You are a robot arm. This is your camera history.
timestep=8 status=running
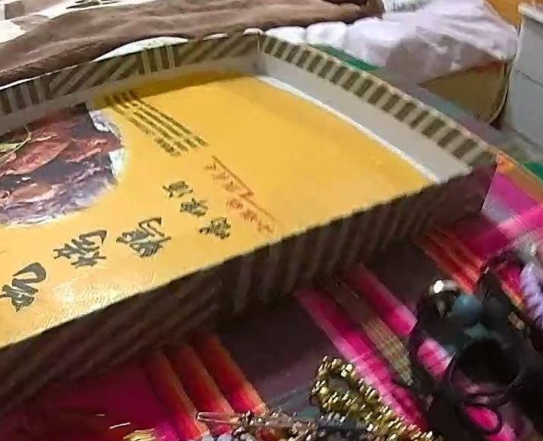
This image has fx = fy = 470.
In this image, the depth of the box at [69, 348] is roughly 125 mm.
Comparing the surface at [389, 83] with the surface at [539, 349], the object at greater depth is the surface at [389, 83].
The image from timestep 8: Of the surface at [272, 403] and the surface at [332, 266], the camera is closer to the surface at [272, 403].
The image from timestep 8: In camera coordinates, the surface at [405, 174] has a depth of 270 mm.
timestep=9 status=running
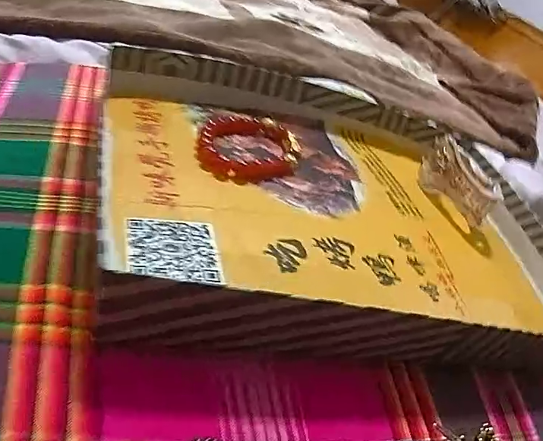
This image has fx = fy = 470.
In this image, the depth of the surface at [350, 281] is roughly 220 mm.
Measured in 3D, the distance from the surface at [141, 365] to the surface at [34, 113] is 193 mm.
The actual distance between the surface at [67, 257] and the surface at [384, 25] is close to 1720 mm.
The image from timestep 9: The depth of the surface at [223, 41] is 677 mm.
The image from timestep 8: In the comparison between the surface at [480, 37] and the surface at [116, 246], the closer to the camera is the surface at [116, 246].
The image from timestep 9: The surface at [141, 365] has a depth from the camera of 145 mm.
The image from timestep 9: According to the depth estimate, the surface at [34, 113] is 259 mm from the camera.
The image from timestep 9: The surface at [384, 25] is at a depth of 1622 mm.
